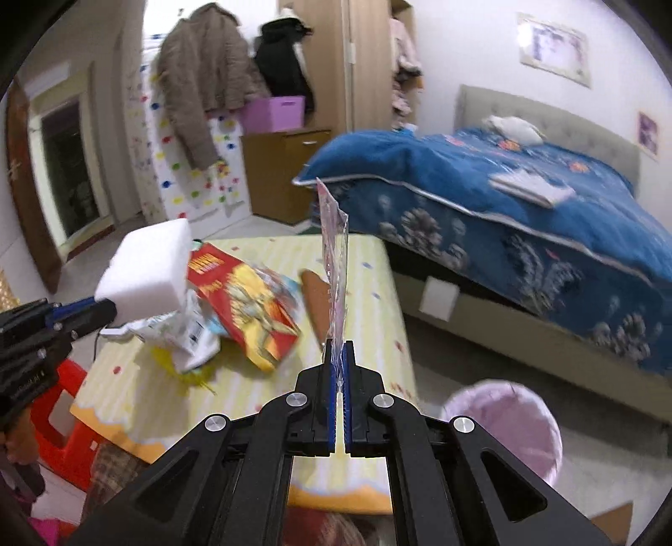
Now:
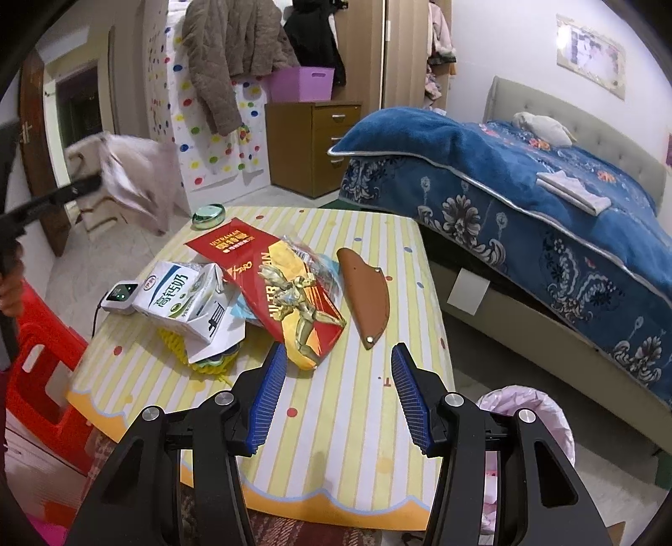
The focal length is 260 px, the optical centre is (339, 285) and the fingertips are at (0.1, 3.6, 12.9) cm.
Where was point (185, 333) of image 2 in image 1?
[173, 349]
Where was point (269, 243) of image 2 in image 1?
[235, 265]
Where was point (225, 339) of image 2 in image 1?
[205, 352]
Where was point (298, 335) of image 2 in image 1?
[259, 342]
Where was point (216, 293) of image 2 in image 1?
[195, 314]
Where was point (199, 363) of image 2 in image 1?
[184, 374]
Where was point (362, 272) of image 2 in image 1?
[320, 289]
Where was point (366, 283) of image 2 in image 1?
[324, 299]
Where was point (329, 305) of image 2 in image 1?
[286, 317]
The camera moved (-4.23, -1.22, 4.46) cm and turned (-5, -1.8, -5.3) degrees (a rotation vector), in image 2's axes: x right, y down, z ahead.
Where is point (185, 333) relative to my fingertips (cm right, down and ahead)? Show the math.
Same point in image 1: (173, 349)
Lens distortion: too large to triangulate
Estimated depth: about 20.4 cm
Right of the camera: about -14.0 cm
Down from the camera: about 4.3 cm
Offset = (right, down, depth) - fingertips = (-14.0, 4.3, 20.4) - (0.1, 3.6, 12.9) = (-14.1, 0.7, 7.5) cm
Between the fingers? no
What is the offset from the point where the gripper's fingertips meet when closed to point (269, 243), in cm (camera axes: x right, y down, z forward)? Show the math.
Same point in image 1: (235, 265)
Lens distortion: too large to triangulate
Estimated depth: about 25.8 cm
Right of the camera: about -7.1 cm
Down from the camera: about -4.3 cm
Offset = (right, down, depth) - fingertips = (-7.1, -4.3, 25.8) - (0.1, 3.6, 12.9) = (-7.2, -7.9, 12.9) cm
Between the fingers? no
